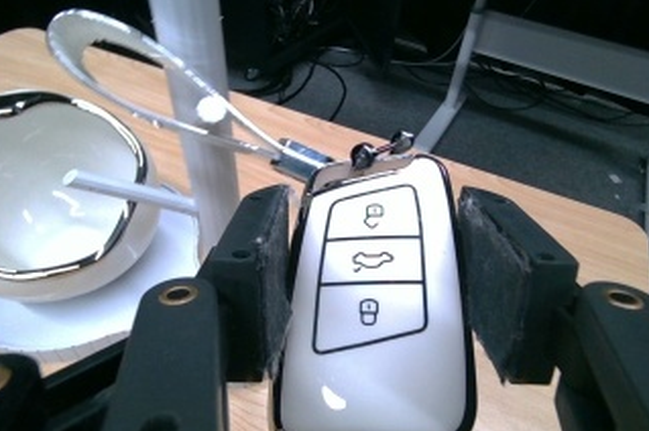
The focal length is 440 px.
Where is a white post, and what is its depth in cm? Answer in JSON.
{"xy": [210, 177], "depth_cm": 17.4}
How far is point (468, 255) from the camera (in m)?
0.10
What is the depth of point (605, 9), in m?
1.40
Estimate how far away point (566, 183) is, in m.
1.43
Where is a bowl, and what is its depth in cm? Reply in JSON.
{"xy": [37, 240], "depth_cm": 30.6}
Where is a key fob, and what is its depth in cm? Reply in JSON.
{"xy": [375, 381], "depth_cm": 8.1}
